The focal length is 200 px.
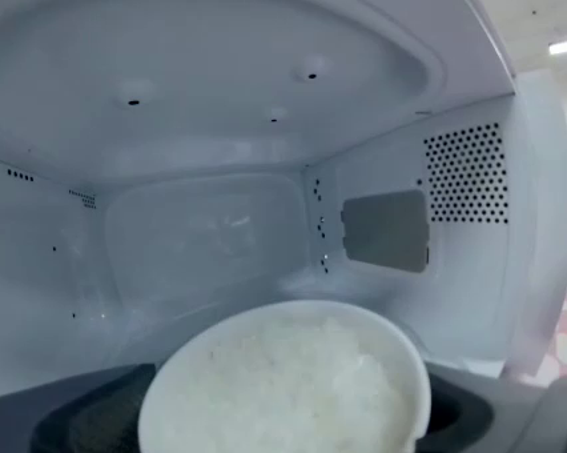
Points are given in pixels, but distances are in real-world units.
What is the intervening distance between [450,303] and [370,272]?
0.108 m

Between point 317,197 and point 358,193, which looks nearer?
point 358,193

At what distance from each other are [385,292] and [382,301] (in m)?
0.015

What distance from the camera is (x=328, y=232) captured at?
0.327 meters

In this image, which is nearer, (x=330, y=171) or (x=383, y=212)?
(x=383, y=212)

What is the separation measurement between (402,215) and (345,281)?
14.0 cm

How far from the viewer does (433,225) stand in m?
0.167

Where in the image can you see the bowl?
(284,439)

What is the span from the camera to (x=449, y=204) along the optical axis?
0.506 feet

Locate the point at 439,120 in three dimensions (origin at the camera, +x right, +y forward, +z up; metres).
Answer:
(0.135, 0.148, 0.098)

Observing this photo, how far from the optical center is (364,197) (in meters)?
0.250

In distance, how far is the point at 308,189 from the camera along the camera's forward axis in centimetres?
36.3

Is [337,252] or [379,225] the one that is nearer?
[379,225]

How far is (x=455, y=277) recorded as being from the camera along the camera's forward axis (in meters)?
0.146

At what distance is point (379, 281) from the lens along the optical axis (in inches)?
9.20

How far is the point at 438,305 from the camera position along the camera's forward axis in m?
0.160

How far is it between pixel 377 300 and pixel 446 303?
9.5 cm

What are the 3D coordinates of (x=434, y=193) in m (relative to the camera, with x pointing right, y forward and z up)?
(0.136, 0.163, 0.034)
